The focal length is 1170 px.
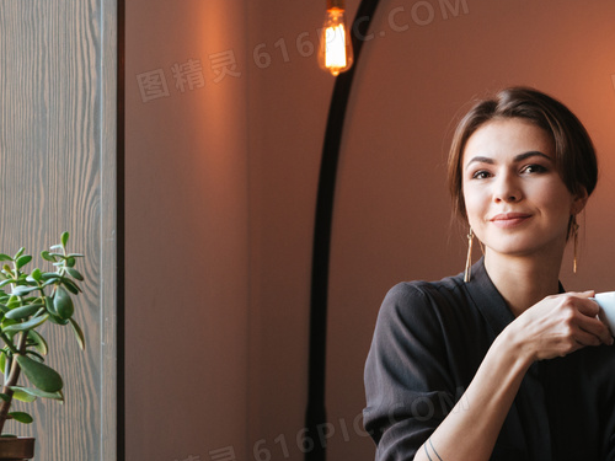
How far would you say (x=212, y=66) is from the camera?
12.0ft

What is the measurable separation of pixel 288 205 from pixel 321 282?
334 millimetres

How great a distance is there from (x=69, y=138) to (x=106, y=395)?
554 mm

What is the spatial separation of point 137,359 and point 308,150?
1995 mm

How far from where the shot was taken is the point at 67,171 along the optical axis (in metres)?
2.47

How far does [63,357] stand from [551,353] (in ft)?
4.07

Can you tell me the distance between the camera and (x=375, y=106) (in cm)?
459

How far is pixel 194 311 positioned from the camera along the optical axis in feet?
11.0

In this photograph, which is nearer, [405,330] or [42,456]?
[405,330]

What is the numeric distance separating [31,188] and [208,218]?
3.96ft

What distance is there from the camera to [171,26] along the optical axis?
10.3ft

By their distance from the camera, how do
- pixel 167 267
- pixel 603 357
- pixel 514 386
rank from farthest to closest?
pixel 167 267 > pixel 603 357 > pixel 514 386

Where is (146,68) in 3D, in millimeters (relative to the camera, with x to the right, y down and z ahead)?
(-396, -399, 2896)

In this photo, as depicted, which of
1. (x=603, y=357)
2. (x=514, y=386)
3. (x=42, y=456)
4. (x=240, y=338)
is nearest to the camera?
(x=514, y=386)

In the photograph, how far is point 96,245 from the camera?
251cm

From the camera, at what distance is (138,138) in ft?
9.14

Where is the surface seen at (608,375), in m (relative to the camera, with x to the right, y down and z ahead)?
(0.48, 0.23, 1.86)

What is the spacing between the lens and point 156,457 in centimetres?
291

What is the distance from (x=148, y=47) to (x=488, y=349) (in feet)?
4.75

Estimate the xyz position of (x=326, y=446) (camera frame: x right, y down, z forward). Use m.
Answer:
(0.07, 0.83, 4.42)

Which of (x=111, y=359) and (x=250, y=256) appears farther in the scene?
(x=250, y=256)

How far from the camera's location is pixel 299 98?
4.59 m

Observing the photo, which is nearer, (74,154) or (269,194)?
(74,154)
